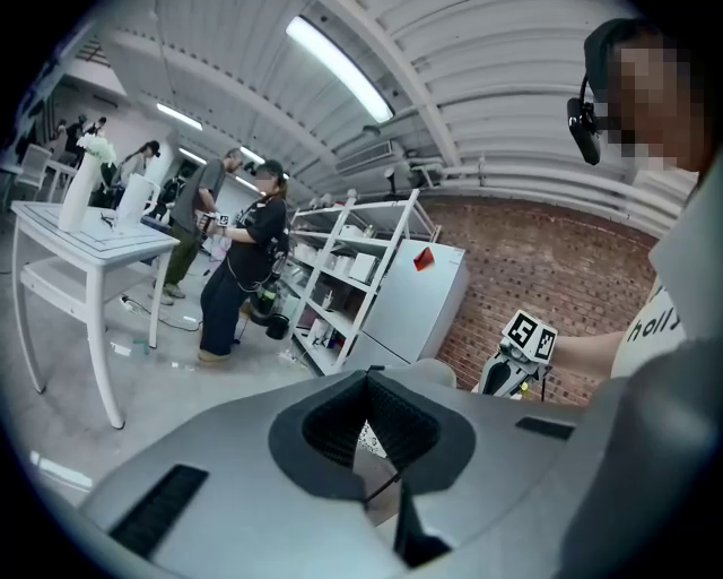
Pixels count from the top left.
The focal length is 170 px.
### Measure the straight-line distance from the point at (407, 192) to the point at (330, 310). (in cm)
I'd say 193 cm.

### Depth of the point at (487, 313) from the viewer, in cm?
Its depth is about 134 cm.

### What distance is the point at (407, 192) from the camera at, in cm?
About 224 cm.

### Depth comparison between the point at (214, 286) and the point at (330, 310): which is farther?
The point at (330, 310), it's more distant.

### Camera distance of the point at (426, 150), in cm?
The depth is 181 cm.

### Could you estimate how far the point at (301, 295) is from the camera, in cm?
About 215 cm from the camera.

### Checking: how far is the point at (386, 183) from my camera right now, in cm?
Maybe 240 cm.

